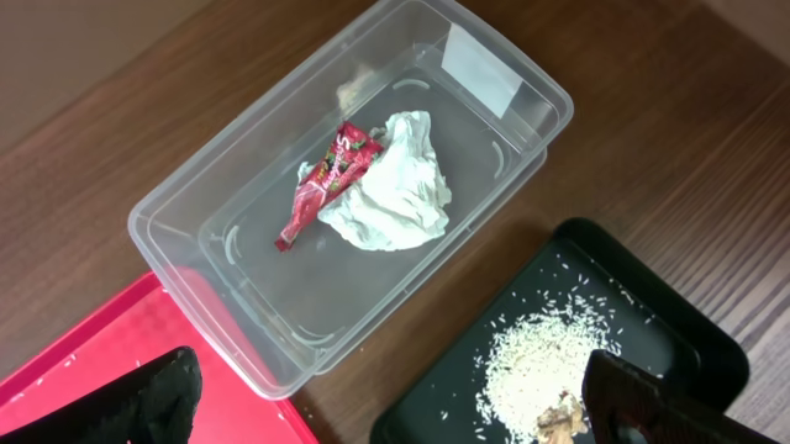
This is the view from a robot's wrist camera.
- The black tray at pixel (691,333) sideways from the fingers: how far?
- Right by 26.6 cm.
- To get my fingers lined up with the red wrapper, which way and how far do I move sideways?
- Left by 6.1 cm.
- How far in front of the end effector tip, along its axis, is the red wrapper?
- Roughly 29.0 cm.
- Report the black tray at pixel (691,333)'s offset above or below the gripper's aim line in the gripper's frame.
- Down by 16.6 cm.
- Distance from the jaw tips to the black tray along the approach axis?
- Roughly 21.0 cm.
